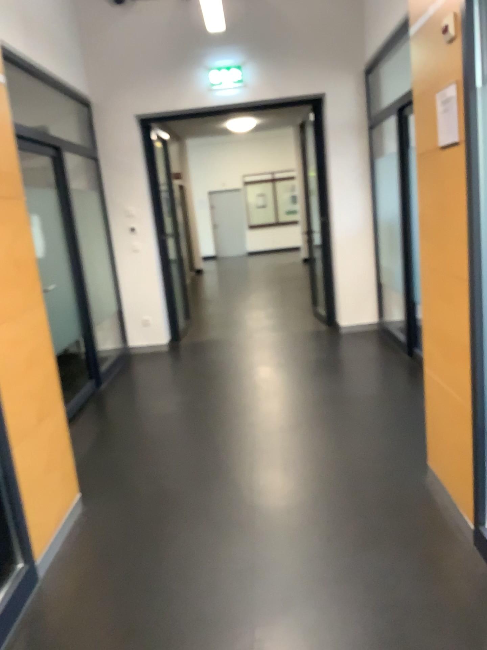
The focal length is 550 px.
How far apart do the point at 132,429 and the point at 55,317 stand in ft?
4.86

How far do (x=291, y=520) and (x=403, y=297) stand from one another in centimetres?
269

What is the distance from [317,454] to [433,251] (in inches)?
55.0

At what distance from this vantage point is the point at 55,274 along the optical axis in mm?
4375

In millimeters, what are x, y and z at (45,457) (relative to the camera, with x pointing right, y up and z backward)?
(-902, -607, -2490)

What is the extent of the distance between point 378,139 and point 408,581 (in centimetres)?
384

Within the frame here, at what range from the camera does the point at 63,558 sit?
2.41m

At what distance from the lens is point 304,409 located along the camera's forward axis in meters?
3.85

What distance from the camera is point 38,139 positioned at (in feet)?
13.3

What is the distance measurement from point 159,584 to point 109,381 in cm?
290

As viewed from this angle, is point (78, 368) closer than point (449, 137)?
No

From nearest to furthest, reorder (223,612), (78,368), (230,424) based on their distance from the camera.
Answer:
(223,612) < (230,424) < (78,368)

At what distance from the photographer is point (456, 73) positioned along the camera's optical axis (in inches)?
74.8

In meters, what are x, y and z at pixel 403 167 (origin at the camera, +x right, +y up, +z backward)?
(1.22, 1.19, -4.21)

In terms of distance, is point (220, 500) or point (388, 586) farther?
point (220, 500)

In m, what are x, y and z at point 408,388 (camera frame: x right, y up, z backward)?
(1.19, -0.48, -4.00)

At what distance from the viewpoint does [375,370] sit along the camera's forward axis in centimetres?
445

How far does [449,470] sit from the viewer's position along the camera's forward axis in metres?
2.41

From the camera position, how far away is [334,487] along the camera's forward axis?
2771 mm

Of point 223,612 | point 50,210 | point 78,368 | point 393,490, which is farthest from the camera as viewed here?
point 78,368

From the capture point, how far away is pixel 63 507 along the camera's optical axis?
2633mm

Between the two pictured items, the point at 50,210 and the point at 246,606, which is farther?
the point at 50,210

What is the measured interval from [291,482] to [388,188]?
2.87 metres
